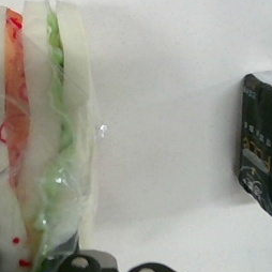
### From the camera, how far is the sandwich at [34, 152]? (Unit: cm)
Around 13.8 cm.

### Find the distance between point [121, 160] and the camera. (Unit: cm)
26.5 cm from the camera.

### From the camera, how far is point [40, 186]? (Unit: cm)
Estimated at 13.3 cm.

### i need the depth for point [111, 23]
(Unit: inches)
Close to 9.2 in.

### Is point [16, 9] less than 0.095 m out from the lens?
No.

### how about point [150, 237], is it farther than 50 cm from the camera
No.

